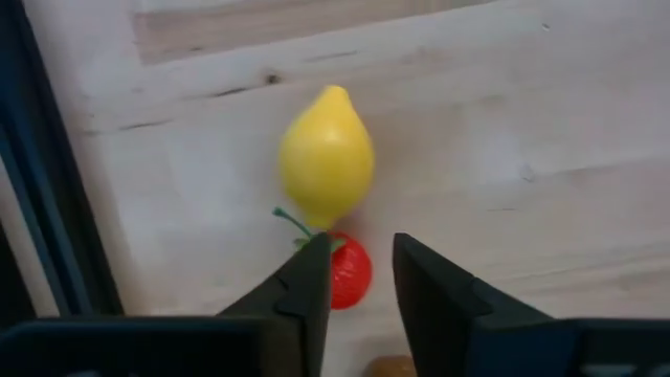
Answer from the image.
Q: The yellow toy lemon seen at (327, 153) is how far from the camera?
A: 13.9 centimetres
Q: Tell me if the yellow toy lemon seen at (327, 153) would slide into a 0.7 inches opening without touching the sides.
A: no
